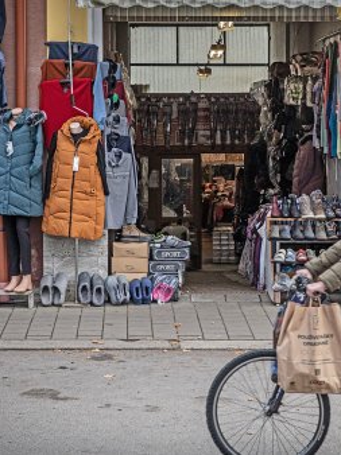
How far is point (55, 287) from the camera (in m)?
12.38
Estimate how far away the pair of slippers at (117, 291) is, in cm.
1247.7
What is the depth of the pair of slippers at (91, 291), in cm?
1240.6
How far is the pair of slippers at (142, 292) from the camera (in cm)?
1255.1
